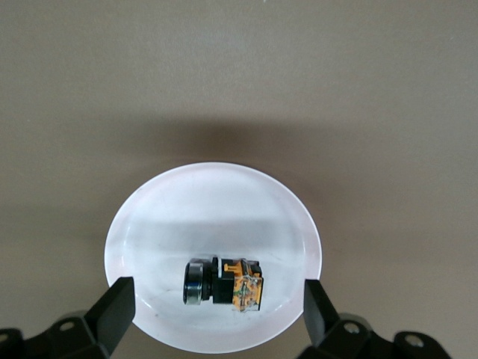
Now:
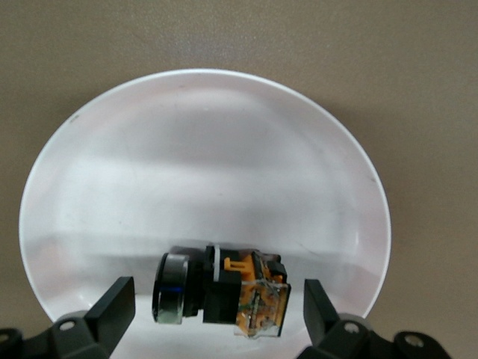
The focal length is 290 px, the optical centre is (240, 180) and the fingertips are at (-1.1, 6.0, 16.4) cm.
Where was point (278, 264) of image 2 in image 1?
[257, 266]
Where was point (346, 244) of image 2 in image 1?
[298, 253]
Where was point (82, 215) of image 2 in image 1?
[136, 241]
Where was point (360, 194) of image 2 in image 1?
[303, 223]
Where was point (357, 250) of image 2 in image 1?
[305, 255]
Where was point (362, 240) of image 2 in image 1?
[307, 249]
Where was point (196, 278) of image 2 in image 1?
[208, 277]
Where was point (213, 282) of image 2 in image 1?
[218, 278]
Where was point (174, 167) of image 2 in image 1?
[192, 211]
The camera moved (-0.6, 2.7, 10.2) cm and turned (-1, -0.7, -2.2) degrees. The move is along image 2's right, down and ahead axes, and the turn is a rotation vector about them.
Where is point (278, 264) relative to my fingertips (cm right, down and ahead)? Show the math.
Match in image 1: (257, 266)
Lens distortion: small
Without the rotation = (257, 266) rotated by (1, 0.7, 2.2) degrees = (257, 261)
Shift in x = 257 - 278 = -21 px
Pixels from centre = 257 - 240 = 17 px
Depth = (focal length × move right - pixels from centre × move ahead) / shift = (290 × (-0.6) - 17 × 10.2) / (-21) = (-174 - 173.4) / (-21) = -347.4 / (-21) = 16.5 cm
Right of the camera = (x - centre x) × depth / focal length = (278 - 240) × 16.5 / 290 = 2.2 cm
Down from the camera = (y - centre y) × depth / focal length = (264 - 180) × 16.5 / 290 = 4.8 cm
Offset = (right, down, depth) - fingertips = (2.2, 4.8, 16.5) - (-1.1, 6.0, 16.4) = (3.3, -1.2, 0.1) cm
Would the fingertips close on that exact spot? maybe
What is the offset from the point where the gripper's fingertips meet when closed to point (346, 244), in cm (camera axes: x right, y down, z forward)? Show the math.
Match in image 1: (298, 253)
Lens distortion: small
Without the rotation = (298, 253) rotated by (1, 0.7, 2.2) degrees = (299, 250)
Shift in x = 299 - 346 = -47 px
Pixels from centre = 299 - 240 = 59 px
Depth = (focal length × move right - pixels from centre × move ahead) / shift = (290 × (-0.6) - 59 × 10.2) / (-47) = (-174 - 601.8) / (-47) = -775.8 / (-47) = 16.5 cm
Right of the camera = (x - centre x) × depth / focal length = (346 - 240) × 16.5 / 290 = 6.0 cm
Down from the camera = (y - centre y) × depth / focal length = (244 - 180) × 16.5 / 290 = 3.6 cm
Offset = (right, down, depth) - fingertips = (6.0, 3.6, 16.5) - (-1.1, 6.0, 16.4) = (7.1, -2.4, 0.1) cm
Would the fingertips close on that exact spot? no
